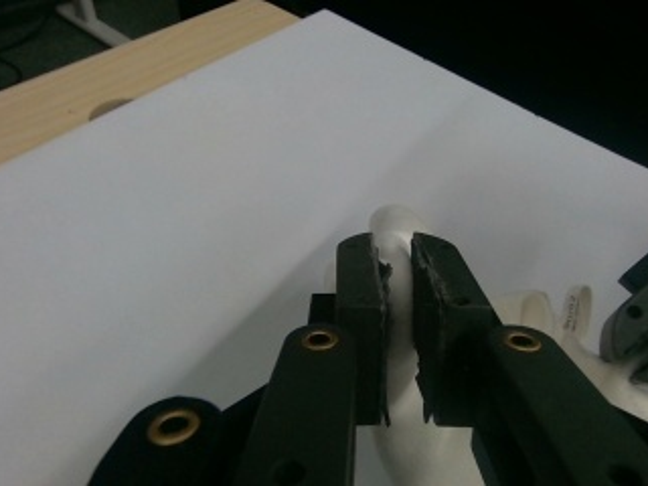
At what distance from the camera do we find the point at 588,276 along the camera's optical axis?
0.953 ft

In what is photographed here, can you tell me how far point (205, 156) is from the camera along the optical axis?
0.31m

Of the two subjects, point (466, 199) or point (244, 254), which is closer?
point (244, 254)

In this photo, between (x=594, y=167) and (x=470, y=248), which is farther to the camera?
(x=594, y=167)

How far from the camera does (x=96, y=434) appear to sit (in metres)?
0.20

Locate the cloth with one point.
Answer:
[399, 223]

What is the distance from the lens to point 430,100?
398 millimetres

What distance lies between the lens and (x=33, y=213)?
26.7 cm

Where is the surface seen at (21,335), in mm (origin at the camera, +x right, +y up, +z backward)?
(-146, -45, -222)

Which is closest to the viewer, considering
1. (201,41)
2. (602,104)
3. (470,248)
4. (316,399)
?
(316,399)

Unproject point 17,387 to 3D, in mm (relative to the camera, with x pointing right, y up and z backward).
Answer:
(-138, -65, -207)

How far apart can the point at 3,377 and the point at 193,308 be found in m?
0.09

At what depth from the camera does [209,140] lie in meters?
0.33

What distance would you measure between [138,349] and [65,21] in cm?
183.2

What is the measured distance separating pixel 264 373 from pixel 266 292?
0.156 ft

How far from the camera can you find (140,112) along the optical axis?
0.33 m

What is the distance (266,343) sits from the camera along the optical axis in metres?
0.23

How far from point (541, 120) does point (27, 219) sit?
415 mm
